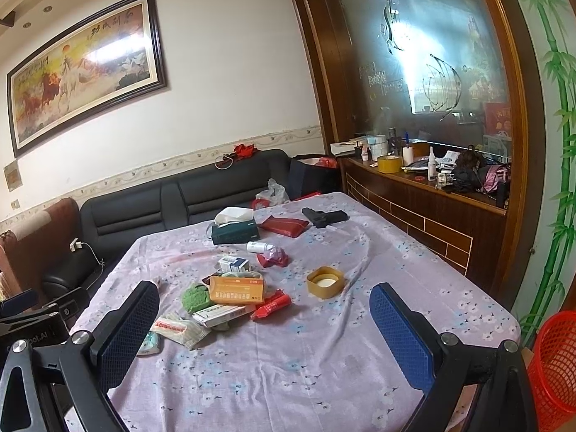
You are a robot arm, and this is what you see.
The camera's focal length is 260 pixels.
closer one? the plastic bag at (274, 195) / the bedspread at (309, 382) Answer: The bedspread
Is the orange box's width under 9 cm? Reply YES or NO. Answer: YES
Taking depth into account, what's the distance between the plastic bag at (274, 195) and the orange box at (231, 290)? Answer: Roughly 126.0 cm
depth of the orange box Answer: Roughly 46.9 cm
